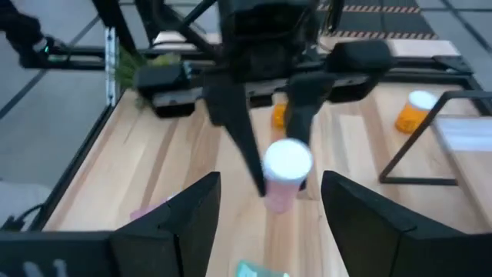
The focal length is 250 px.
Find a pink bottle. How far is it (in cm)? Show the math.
Position in the image: (287, 158)
Edges: (263, 163), (300, 183)
Apparent size = √((300 − 263)² + (183 − 163)²) = 42 px
Real size ≈ 2.3 cm
Depth = focal length × real size ÷ apparent size = 250 × 2.3 ÷ 42 = 13.7 cm
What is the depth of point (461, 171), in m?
0.232
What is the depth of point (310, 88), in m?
0.175
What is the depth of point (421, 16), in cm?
234.9
